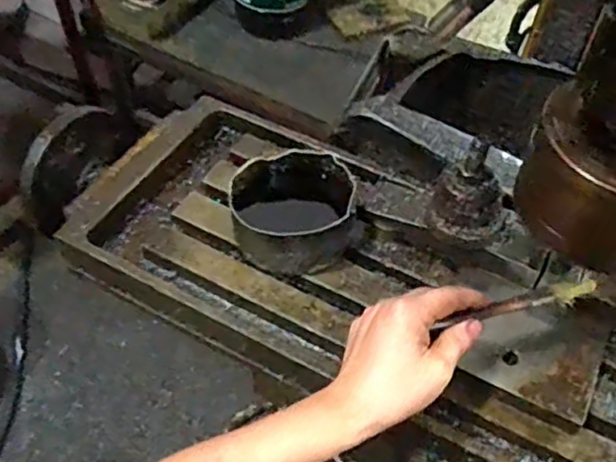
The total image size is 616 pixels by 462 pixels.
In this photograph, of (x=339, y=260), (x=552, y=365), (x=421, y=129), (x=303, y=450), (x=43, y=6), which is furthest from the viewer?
(x=43, y=6)

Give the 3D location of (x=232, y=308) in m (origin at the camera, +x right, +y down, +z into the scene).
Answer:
(-0.068, 0.070, 0.566)

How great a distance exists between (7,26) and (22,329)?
4.712ft

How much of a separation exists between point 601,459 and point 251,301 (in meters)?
0.304

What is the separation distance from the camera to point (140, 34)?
161.4 cm

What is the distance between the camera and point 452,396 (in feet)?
1.634

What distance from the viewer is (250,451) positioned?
0.372 m

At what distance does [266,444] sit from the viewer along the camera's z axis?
37.6 cm

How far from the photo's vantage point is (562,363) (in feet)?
1.624

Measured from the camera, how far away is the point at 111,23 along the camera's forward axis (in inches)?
60.56

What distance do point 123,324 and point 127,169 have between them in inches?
37.61

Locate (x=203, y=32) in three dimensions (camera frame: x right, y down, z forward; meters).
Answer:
(-0.274, -0.516, 1.684)

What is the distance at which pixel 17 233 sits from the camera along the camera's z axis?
5.600ft

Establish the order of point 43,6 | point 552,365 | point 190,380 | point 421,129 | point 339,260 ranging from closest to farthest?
point 552,365
point 339,260
point 421,129
point 190,380
point 43,6

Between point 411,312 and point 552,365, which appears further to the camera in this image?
point 552,365

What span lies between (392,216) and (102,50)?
147.6 centimetres

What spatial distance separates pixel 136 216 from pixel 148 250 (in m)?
0.070

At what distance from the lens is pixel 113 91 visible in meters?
1.908

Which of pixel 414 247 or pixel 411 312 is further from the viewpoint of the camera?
pixel 414 247

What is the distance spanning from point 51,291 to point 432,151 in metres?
1.225

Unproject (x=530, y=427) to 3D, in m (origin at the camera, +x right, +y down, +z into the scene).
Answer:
(0.170, 0.151, 0.481)

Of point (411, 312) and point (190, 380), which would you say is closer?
point (411, 312)

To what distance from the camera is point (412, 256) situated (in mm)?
587
